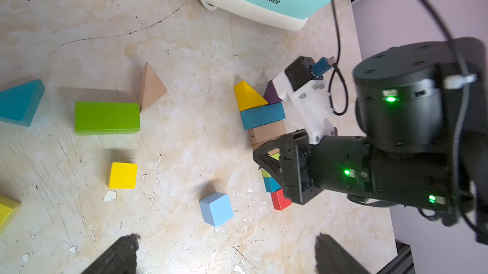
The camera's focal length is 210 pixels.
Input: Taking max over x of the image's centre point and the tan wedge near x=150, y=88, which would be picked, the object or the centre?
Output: the centre
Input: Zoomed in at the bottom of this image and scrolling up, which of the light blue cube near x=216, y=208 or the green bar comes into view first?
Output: the light blue cube
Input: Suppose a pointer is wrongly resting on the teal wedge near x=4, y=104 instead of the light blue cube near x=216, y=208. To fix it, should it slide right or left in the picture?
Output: right
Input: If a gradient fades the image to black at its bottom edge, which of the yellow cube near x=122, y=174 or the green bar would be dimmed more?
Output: the yellow cube
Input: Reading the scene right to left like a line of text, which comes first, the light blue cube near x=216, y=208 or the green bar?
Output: the light blue cube
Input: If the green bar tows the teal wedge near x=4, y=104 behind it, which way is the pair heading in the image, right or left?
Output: right
